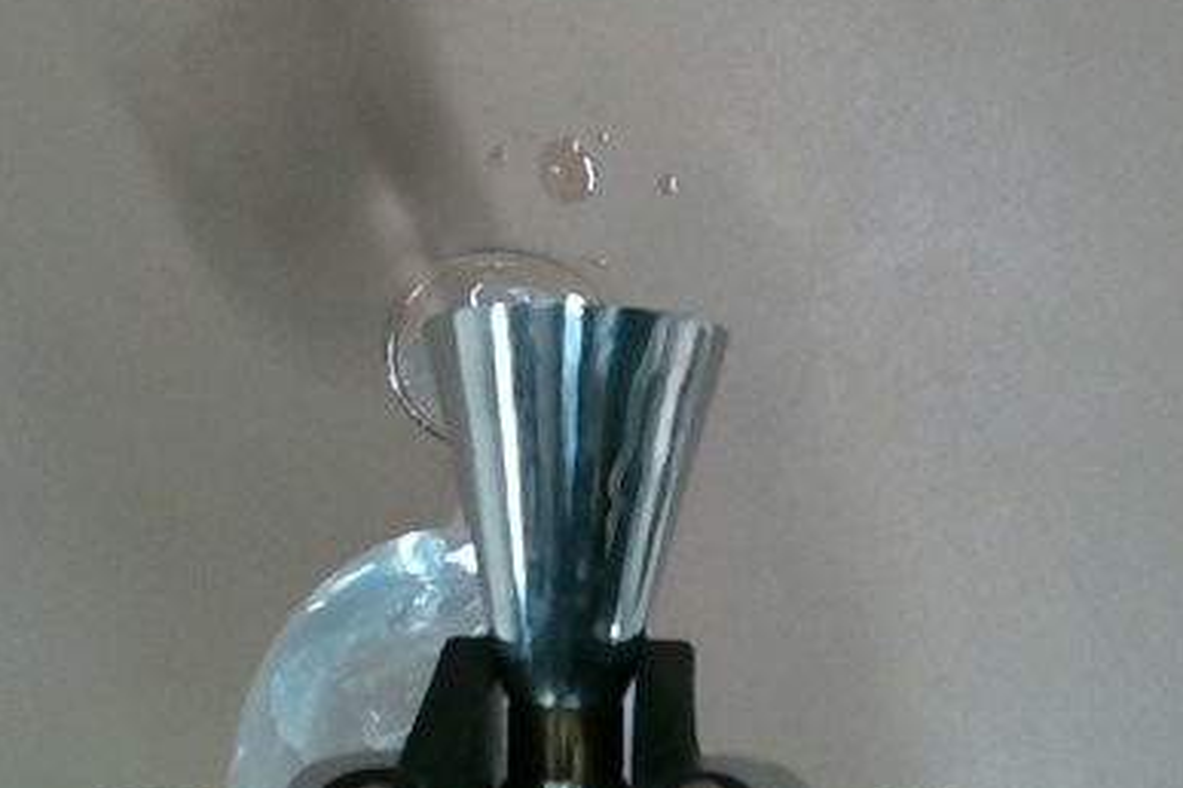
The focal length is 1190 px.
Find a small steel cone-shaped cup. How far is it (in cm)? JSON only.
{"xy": [573, 395], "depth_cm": 14.5}
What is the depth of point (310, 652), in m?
0.234
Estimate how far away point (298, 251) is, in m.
0.331
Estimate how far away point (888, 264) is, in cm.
33.7
